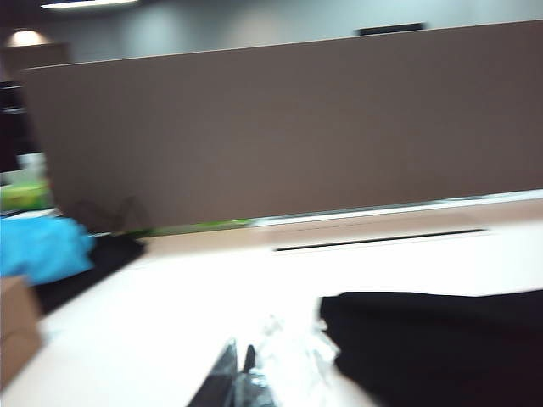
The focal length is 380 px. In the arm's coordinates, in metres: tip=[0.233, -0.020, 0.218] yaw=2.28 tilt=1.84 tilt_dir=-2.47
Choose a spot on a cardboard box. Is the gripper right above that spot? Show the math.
Cardboard box: at (18, 327)
Where the gripper would land: below the image
Gap right in the image ≈ -0.296 m
Gap up in the image ≈ 0.298 m
Image right, in the arm's axes = (cos(yaw), sin(yaw)) = (cos(2.28), sin(2.28)) = (-0.651, 0.759)
Image up, in the arm's axes = (-sin(yaw), cos(yaw)) = (-0.759, -0.651)
Move = gap right × image right + gap up × image up = -0.296 × (-0.651, 0.759) + 0.298 × (-0.759, -0.651) = (-0.033, -0.419) m
New position = tip + move = (0.233, -0.020) + (-0.033, -0.419) = (0.200, -0.439) m
Length of the move = √((-0.033)² + (-0.419)²) = 0.420 m
Lined up (within 0.02 m)? 0.420 ≥ 0.02, so no
